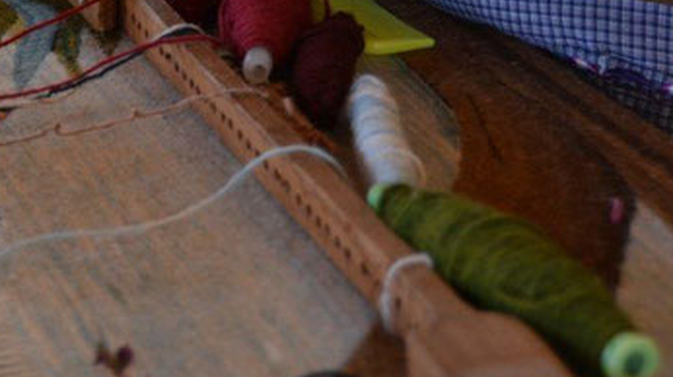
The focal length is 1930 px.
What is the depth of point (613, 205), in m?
1.110
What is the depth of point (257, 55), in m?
1.205
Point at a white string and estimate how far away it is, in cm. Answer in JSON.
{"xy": [168, 218], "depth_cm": 109.5}
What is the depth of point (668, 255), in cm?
107.2
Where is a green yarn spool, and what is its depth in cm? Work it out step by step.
Position in the image: (520, 278)
Edge pixels: (380, 185), (656, 368)
Span in pixels = √((656 − 380)² + (368 − 185)²) = 331 px
Physical span ≈ 16.9 cm
Depth = focal length × physical span ÷ span in pixels = 1930 × 16.9 ÷ 331 = 98.5 cm
